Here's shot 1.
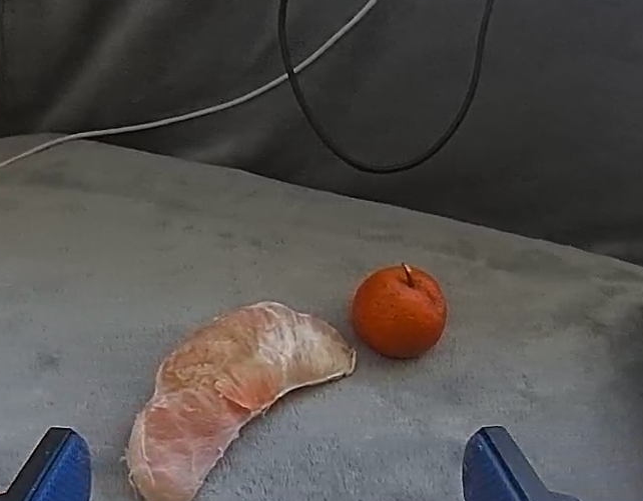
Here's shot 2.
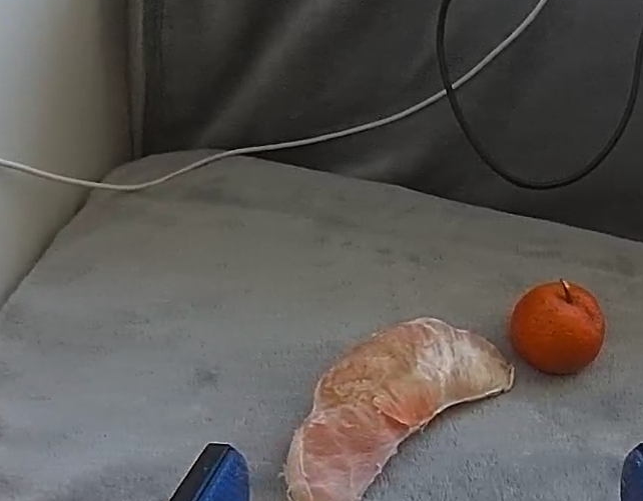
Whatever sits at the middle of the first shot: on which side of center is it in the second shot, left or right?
Right
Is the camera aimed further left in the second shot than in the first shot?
Yes
